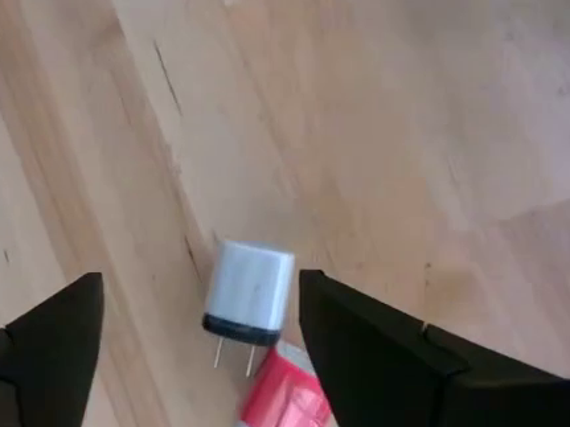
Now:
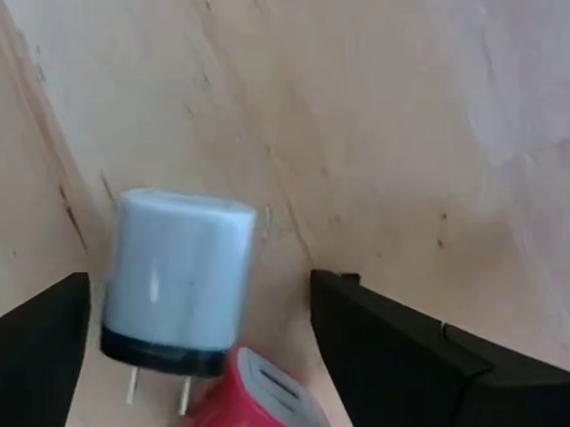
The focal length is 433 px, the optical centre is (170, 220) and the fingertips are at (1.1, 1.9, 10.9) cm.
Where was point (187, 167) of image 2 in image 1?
[261, 227]
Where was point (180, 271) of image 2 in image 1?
[250, 282]
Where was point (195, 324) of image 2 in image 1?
[257, 313]
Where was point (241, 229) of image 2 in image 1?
[286, 261]
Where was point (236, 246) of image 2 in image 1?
[282, 270]
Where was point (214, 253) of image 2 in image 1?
[270, 273]
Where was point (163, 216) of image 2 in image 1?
[242, 251]
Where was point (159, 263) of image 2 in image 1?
[238, 277]
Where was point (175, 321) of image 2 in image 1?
[245, 311]
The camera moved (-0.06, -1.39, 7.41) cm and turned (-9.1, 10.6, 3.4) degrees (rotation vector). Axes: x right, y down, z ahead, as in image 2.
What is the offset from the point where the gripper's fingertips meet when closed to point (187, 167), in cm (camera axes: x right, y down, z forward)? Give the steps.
Same point in image 1: (261, 227)
Lens distortion: small, but there's too little parallax to triangulate reliably
Depth by eye ≈ 11.3 cm
Right of the camera = (x − centre x) × depth / focal length = (187 − 170) × 11.3 / 433 = 0.4 cm
Down from the camera = (y − centre y) × depth / focal length = (167 − 220) × 11.3 / 433 = -1.4 cm
From the fingertips = (right, down, depth) − fingertips = (0.4, -1.4, 11.3) − (1.1, 1.9, 10.9) = (-0.7, -3.3, 0.4) cm
Would the fingertips close on that exact spot? no
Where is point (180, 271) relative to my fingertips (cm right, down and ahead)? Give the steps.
Same point in image 1: (250, 282)
Lens distortion: small
With the camera's turn undone = (250, 282) rotated by (9.1, -10.6, -3.4) degrees = (170, 210)
Parallax in y = 210 − 271 = -61 px
Pixels from centre = 210 − 220 = -10 px
Depth = (focal length × move down − pixels from centre × move ahead) / parallax = (433 × (-1.39) − (-10) × 7.41) / (-61) = (-601.87 − (-74.1)) / (-61) = -527.77 / (-61) = 8.7 cm
Right of the camera = (x − centre x) × depth / focal length = (180 − 170) × 8.7 / 433 = 0.2 cm
Down from the camera = (y − centre y) × depth / focal length = (271 − 220) × 8.7 / 433 = 1.0 cm
From the fingertips = (right, down, depth) − fingertips = (0.2, 1.0, 8.7) − (1.1, 1.9, 10.9) = (-0.9, -0.9, -2.2) cm
Would the fingertips close on that exact spot? maybe
